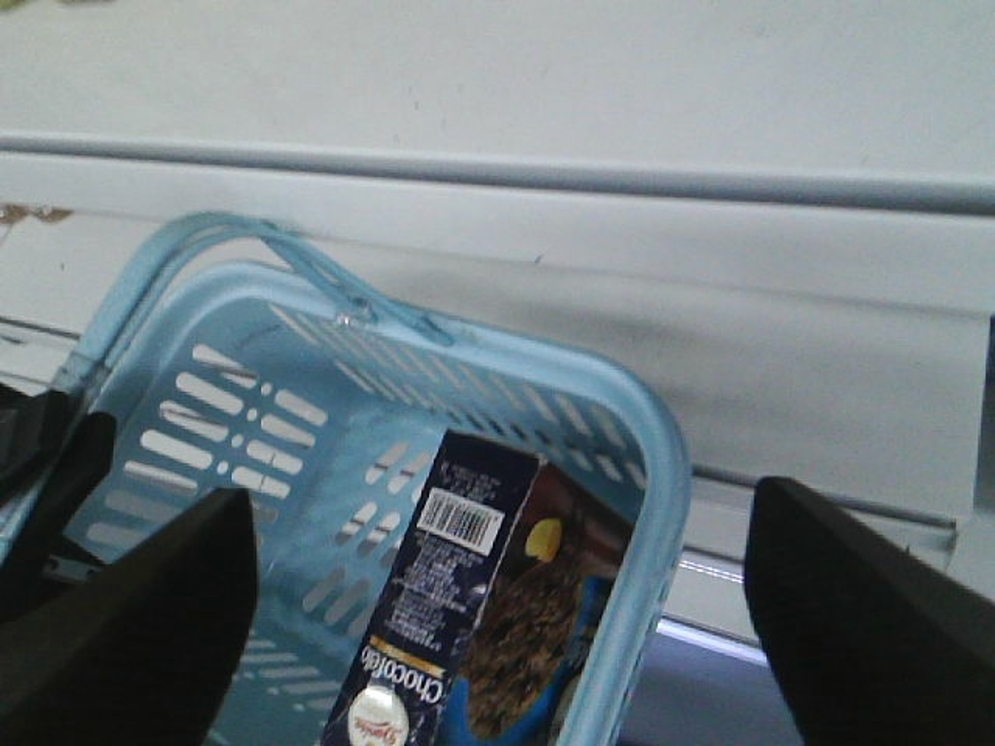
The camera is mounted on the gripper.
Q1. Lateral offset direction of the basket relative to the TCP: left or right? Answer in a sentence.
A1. In the photo, the basket is found to the left of the gripper.

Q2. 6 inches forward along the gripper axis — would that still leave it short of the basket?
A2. yes

